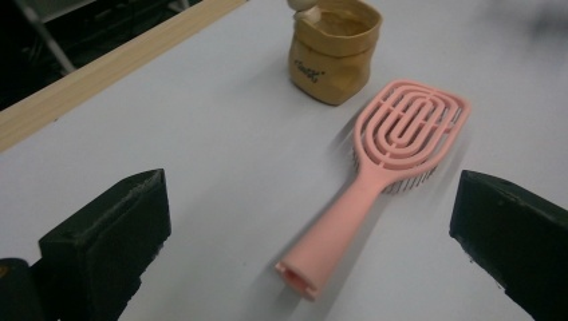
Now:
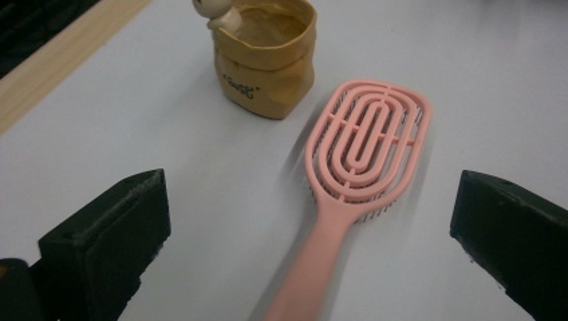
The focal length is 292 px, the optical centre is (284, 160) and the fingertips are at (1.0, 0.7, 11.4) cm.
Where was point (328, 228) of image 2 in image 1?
[366, 184]
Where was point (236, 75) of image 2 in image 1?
[307, 60]
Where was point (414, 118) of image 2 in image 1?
[453, 113]
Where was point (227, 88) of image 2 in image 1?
[295, 74]
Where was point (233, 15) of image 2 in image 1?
[315, 11]
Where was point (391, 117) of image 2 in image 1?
[434, 110]
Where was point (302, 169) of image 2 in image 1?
[349, 142]
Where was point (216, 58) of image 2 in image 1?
[292, 46]
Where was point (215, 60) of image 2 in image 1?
[290, 49]
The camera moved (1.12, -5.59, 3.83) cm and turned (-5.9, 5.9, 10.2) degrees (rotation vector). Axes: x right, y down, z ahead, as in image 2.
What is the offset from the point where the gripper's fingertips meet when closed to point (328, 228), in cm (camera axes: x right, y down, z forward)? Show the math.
In image 1: (366, 184)
Lens distortion: small
Corrected for the turn = (366, 184) rotated by (5.9, -5.9, -10.2) degrees = (335, 142)
Disparity in y = 142 - 228 = -86 px
Pixels from centre = 142 - 160 = -18 px
Depth = (focal length * move down - pixels from centre * move ahead) / disparity = (292 * (-5.59) - (-18) * 3.83) / (-86) = (-1632.28 - (-68.94)) / (-86) = -1563.34 / (-86) = 18.2 cm
Right of the camera = (x - centre x) * depth / focal length = (328 - 284) * 18.2 / 292 = 2.7 cm
Down from the camera = (y - centre y) * depth / focal length = (228 - 160) * 18.2 / 292 = 4.2 cm
Offset = (right, down, depth) - fingertips = (2.7, 4.2, 18.2) - (1.0, 0.7, 11.4) = (1.7, 3.5, 6.8) cm
Between the fingers? no
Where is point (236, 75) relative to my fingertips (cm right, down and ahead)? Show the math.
In image 1: (307, 60)
Lens distortion: small
Corrected for the turn = (307, 60) rotated by (5.9, -5.9, -10.2) degrees = (256, 25)
Disparity in y = 25 - 75 = -50 px
Pixels from centre = 25 - 160 = -135 px
Depth = (focal length * move down - pixels from centre * move ahead) / disparity = (292 * (-5.59) - (-135) * 3.83) / (-50) = (-1632.28 - (-517.05)) / (-50) = -1115.23 / (-50) = 22.3 cm
Right of the camera = (x - centre x) * depth / focal length = (236 - 284) * 22.3 / 292 = -3.7 cm
Down from the camera = (y - centre y) * depth / focal length = (75 - 160) * 22.3 / 292 = -6.5 cm
Offset = (right, down, depth) - fingertips = (-3.7, -6.5, 22.3) - (1.0, 0.7, 11.4) = (-4.7, -7.2, 10.9) cm
Between the fingers? no
